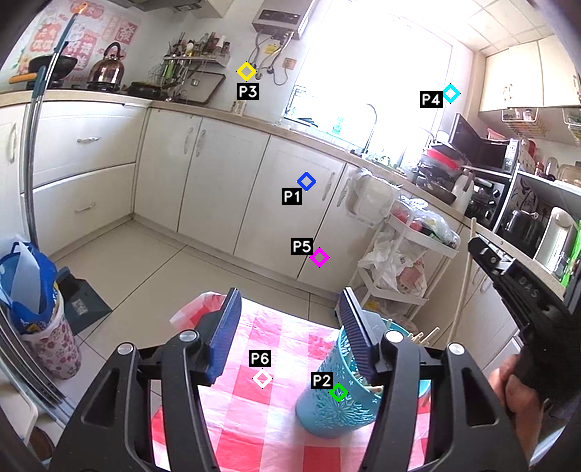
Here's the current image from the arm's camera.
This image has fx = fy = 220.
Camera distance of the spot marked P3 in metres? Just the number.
1.282
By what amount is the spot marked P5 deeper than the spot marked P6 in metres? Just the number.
0.868
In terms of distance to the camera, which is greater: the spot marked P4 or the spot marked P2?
spot marked P4
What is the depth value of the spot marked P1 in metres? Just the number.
1.025
